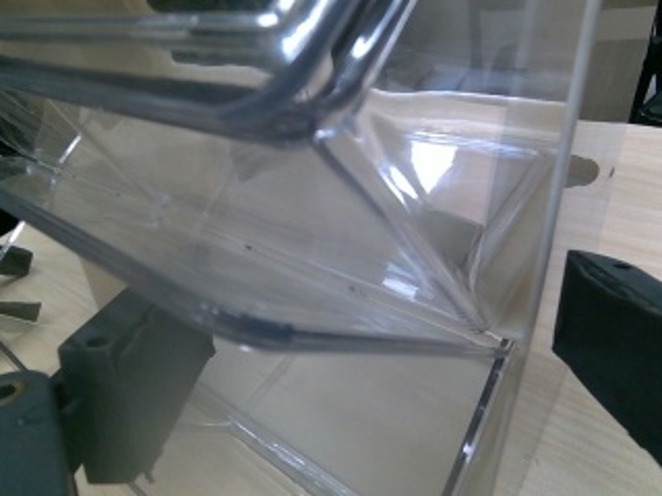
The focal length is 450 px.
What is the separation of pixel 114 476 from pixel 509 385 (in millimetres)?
85

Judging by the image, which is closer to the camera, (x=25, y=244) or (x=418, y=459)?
(x=418, y=459)

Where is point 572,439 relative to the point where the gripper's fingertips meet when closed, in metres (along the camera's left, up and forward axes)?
(-0.099, -0.082, 0.092)

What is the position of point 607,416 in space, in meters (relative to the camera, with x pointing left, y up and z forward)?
(-0.131, -0.080, 0.207)

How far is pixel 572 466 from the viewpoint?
0.195 m

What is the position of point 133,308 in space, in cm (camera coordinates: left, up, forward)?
(3.1, -1.0, 7.2)

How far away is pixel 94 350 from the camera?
0.061 m

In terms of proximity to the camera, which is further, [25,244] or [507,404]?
[25,244]

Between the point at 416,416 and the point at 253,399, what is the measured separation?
0.092 metres

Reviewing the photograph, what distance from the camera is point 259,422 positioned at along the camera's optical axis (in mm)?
244

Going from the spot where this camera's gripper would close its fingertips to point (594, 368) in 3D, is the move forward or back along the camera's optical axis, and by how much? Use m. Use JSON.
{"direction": "back", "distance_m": 0.025}

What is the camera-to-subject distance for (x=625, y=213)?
30.5 cm

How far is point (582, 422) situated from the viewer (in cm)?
20.8

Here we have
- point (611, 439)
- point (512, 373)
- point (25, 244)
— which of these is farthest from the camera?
point (25, 244)

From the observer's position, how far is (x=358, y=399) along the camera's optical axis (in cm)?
24.1

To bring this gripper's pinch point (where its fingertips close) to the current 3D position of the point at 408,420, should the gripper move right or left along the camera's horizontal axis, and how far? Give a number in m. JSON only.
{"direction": "right", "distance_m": 0.027}

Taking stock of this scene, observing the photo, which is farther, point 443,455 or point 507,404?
point 443,455

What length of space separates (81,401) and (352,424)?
0.616ft

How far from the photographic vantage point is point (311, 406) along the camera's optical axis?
24.4 centimetres

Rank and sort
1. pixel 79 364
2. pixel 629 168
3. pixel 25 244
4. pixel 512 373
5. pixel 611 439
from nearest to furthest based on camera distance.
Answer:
pixel 79 364, pixel 512 373, pixel 611 439, pixel 629 168, pixel 25 244

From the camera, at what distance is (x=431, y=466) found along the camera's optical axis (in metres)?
0.208

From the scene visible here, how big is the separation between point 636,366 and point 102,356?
3.36 inches

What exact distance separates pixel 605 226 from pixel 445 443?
0.628ft

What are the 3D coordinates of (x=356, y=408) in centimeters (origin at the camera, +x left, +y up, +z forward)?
(-1.4, -8.5, 23.8)

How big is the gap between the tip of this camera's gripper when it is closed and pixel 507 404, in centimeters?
4.6

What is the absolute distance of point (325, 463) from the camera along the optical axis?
220 millimetres
